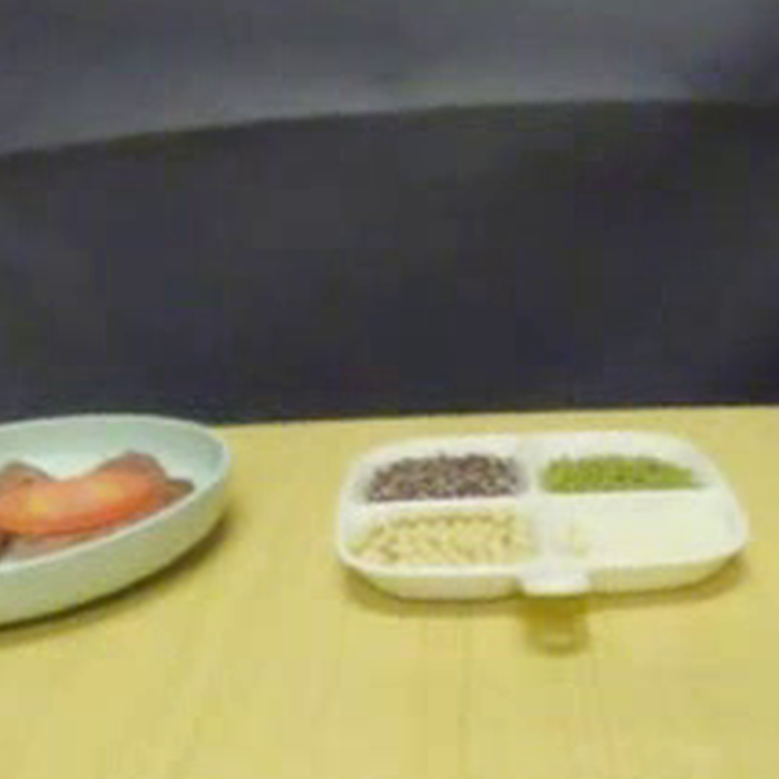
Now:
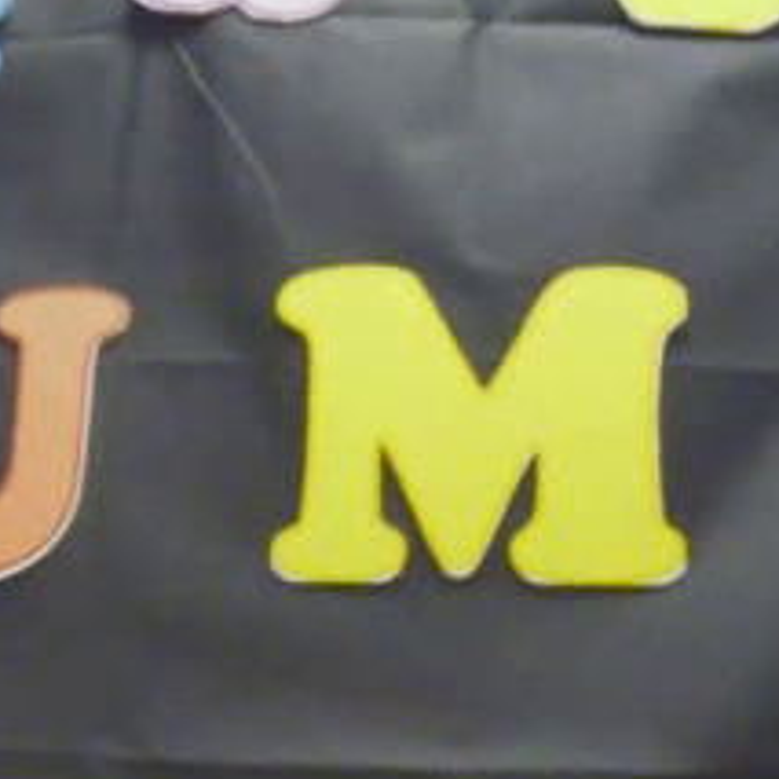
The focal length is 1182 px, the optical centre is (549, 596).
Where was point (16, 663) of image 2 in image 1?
out of view
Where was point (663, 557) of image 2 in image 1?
out of view
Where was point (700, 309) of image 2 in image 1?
out of view
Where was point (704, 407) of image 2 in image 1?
out of view
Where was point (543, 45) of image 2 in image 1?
out of view
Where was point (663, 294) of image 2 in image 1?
out of view
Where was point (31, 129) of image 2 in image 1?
out of view
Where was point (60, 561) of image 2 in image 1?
out of view
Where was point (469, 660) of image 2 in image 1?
out of view
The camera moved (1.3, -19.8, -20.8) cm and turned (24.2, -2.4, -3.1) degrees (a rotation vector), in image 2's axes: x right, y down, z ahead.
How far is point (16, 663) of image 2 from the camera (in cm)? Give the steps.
Same point in image 1: out of view, so can't triangulate
Estimated depth ~ 95.3 cm
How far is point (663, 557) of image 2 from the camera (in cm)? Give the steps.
Same point in image 1: out of view, so can't triangulate
Estimated depth ~ 101.2 cm
